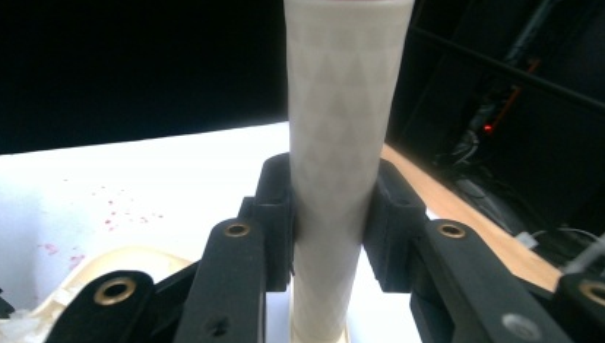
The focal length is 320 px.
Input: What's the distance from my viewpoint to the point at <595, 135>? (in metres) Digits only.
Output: 1.284
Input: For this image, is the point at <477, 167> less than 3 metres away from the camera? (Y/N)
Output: Y
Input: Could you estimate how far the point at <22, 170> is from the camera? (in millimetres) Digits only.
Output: 284
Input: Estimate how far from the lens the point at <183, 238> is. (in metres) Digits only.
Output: 0.263
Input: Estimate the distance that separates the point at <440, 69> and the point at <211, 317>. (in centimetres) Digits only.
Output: 128.2
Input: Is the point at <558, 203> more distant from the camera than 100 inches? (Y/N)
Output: N
